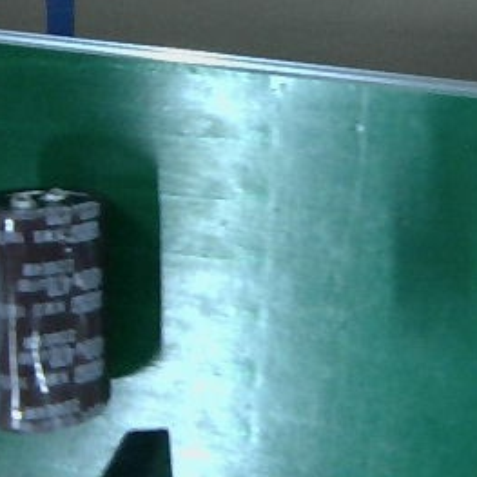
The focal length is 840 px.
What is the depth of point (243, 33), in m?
0.267
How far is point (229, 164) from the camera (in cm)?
20.0
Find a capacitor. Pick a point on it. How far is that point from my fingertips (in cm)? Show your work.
Where the fingertips would meet: pixel (423, 440), depth ≈ 16.0 cm
Capacitor: pixel (35, 240), depth ≈ 19.3 cm
Forward = object depth − fingertip depth = 19.3 − 16.0 = 3.3 cm
Right of the fingertips ≈ -8.7 cm
Down from the fingertips ≈ -3.3 cm
Straight-line distance = √(forward² + right² + down²) = √(3.3² + (-8.7)² + (-3.3)²) = 9.9 cm
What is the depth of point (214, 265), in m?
0.203
